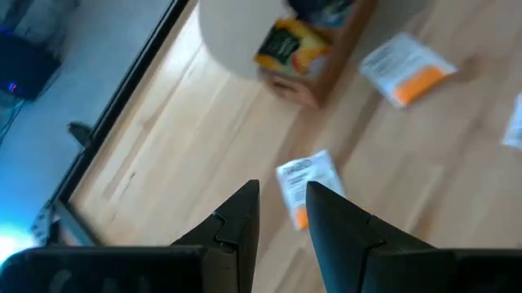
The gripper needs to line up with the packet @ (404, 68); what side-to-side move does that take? right: 6.2 inches
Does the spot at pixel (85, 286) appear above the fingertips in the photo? no
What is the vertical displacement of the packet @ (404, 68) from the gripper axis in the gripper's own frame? up: 1.5 inches
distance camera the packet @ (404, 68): around 12.2 inches
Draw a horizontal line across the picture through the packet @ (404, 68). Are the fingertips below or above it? below
